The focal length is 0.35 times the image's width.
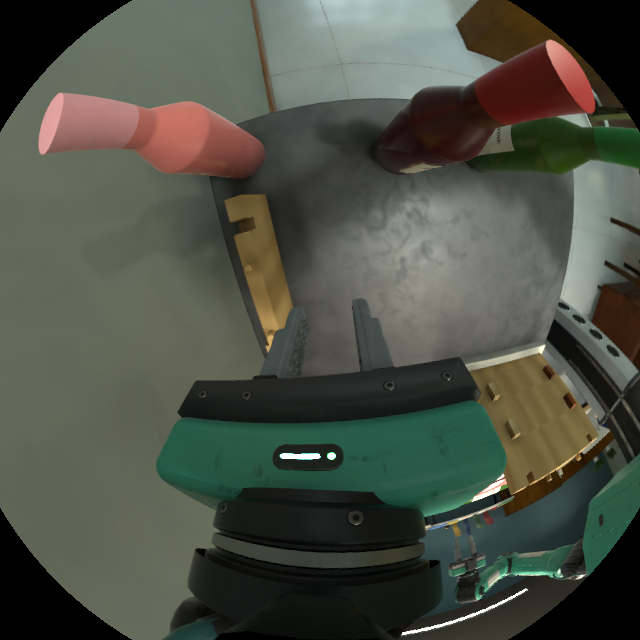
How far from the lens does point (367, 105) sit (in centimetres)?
17.4

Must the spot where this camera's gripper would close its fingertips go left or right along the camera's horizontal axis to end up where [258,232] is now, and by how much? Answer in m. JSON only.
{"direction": "left", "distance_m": 0.070}

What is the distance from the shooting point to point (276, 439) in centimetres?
5.7

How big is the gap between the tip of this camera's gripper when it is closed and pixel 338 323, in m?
0.17

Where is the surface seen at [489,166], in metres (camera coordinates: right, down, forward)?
(0.194, -0.175, 0.160)

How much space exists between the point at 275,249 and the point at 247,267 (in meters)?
0.08

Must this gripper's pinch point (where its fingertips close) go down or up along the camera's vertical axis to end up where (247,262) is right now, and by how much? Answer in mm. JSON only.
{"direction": "up", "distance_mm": 53}

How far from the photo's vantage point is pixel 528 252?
0.795ft

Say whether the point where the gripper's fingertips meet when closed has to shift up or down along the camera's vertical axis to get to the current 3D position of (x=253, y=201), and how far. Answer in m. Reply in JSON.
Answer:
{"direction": "up", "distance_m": 0.118}

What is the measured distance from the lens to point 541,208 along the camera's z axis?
0.20 meters

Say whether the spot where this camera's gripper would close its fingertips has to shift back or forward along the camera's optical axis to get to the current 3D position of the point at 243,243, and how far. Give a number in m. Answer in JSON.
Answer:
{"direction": "forward", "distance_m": 0.033}

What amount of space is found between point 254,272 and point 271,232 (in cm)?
7.4

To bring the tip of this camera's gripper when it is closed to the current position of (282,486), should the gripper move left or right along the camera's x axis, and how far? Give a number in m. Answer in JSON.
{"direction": "left", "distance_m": 0.016}

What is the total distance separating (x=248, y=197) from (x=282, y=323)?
0.15 metres

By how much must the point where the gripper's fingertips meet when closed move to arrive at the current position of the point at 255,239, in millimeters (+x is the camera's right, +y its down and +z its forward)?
(-70, -75, 39)

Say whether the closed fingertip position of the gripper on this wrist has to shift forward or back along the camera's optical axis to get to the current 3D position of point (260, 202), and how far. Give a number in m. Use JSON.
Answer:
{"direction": "forward", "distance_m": 0.058}

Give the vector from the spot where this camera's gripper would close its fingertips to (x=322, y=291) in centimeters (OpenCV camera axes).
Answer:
(-0.4, -3.5, 14.3)

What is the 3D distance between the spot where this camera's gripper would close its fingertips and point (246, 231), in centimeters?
11.9

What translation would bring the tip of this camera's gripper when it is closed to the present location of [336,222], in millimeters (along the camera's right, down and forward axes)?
(13, -116, 93)

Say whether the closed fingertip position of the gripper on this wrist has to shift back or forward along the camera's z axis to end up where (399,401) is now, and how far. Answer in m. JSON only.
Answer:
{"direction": "back", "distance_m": 0.102}
